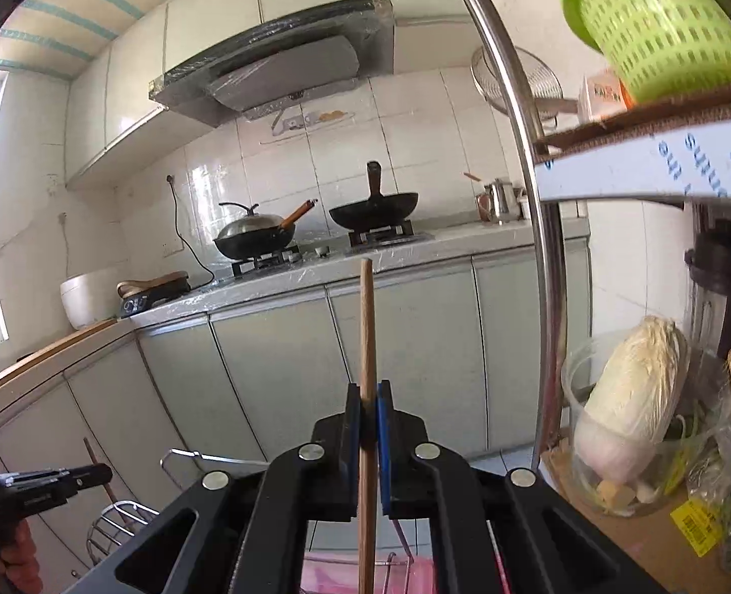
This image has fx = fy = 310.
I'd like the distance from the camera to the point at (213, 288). Approx. 37.5 inches
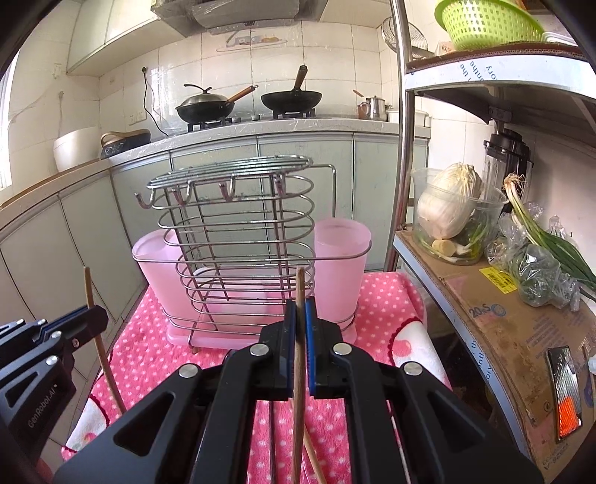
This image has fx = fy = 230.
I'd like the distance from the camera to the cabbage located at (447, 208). Approx. 14.5 inches
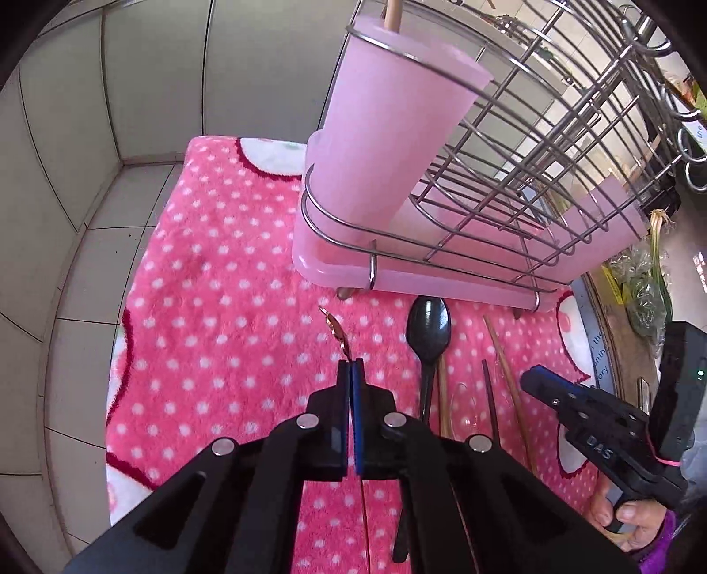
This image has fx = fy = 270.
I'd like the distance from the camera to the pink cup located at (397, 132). Approx. 3.8 inches
